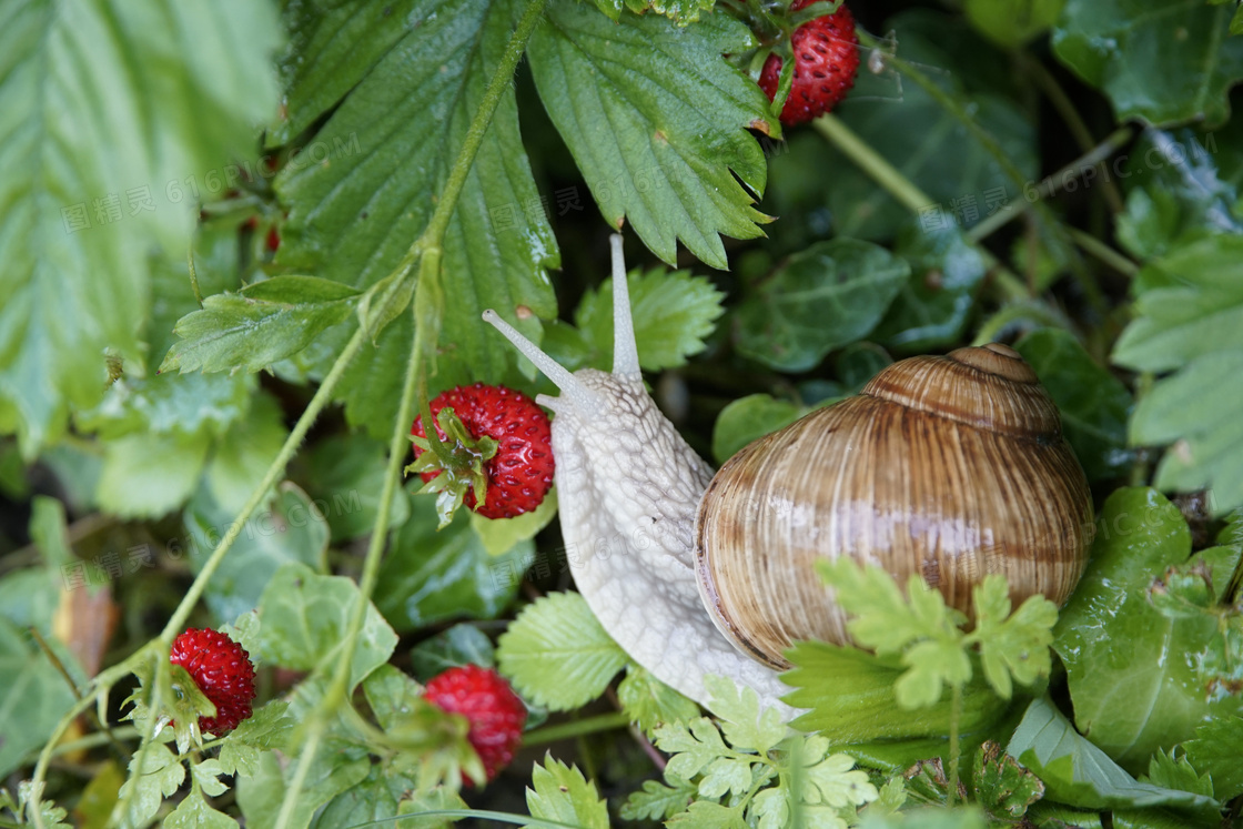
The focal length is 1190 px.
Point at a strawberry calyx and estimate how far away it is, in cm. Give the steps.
Position in the image: (452, 462)
Edge pixels: (445, 406), (453, 518)
Span in pixels = √((453 - 445)² + (518 - 406)²) = 112 px
Actual span ≈ 1.1 cm
Depth = focal length · actual span / span in pixels = 1190 · 1.1 / 112 = 11.7 cm
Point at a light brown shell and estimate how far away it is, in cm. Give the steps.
Position in the image: (897, 497)
Edge pixels: (699, 565), (1068, 445)
Span in pixels = √((1068 - 699)² + (565 - 445)²) = 388 px
Actual span ≈ 3.6 cm
Depth = focal length · actual span / span in pixels = 1190 · 3.6 / 388 = 11.0 cm
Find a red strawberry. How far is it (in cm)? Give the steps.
Position in the image: (486, 452)
Edge pixels: (417, 418), (551, 483)
Span in pixels = √((551 - 417)² + (483 - 418)²) = 149 px
Actual span ≈ 1.5 cm
Depth = focal length · actual span / span in pixels = 1190 · 1.5 / 149 = 12.0 cm
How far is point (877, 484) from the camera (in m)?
0.11
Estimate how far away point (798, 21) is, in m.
0.12
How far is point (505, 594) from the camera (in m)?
0.14
